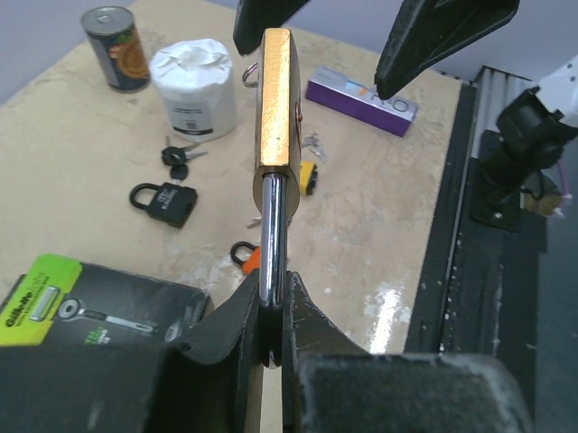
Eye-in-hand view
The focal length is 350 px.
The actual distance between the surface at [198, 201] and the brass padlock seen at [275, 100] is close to 40.9 centimetres.
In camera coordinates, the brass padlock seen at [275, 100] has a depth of 11.2 centimetres.
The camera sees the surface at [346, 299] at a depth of 44.5 centimetres.
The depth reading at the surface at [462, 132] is 62.4 centimetres.
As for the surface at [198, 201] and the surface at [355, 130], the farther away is the surface at [355, 130].
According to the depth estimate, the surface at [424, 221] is 51.6 centimetres from the camera.
